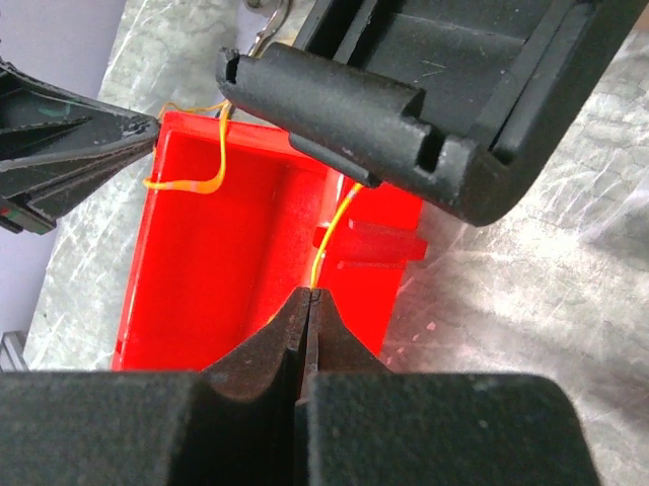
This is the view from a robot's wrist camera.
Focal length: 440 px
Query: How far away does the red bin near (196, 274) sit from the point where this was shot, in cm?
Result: 24.5 cm
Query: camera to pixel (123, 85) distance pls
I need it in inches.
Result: 15.9 in
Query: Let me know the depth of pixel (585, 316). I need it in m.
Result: 0.170 m
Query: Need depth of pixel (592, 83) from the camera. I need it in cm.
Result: 6.0 cm
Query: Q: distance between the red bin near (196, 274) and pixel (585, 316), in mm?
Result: 189 mm
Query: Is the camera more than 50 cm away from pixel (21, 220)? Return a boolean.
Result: False
